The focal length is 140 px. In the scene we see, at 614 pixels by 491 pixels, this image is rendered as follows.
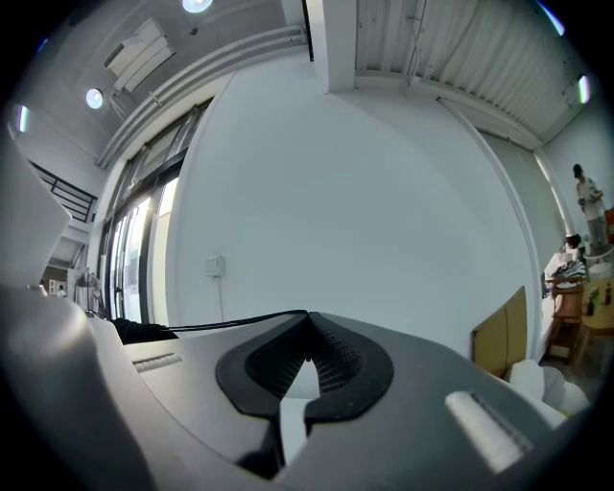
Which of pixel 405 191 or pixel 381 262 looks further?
pixel 405 191

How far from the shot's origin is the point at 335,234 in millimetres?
555

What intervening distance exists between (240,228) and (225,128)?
0.90 meters

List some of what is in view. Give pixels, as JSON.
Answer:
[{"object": "bag", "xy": [140, 330]}]

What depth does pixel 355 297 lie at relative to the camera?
0.49 metres

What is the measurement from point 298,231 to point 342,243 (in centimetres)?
17.9

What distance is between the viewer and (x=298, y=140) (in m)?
0.70

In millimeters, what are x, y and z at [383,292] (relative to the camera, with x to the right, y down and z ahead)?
(277, 188, 480)

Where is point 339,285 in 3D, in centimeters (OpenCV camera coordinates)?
(11.4, 16.2, 50.7)

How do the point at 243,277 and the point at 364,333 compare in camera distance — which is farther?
the point at 243,277

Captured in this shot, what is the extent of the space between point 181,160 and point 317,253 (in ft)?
6.42

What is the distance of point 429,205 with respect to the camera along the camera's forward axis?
0.53 meters

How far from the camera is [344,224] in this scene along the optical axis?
559 millimetres

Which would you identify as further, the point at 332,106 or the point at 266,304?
the point at 332,106

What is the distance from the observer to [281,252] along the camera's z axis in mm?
564

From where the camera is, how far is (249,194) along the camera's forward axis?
25.70 inches

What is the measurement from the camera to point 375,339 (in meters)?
0.07

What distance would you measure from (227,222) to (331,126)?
2.562ft
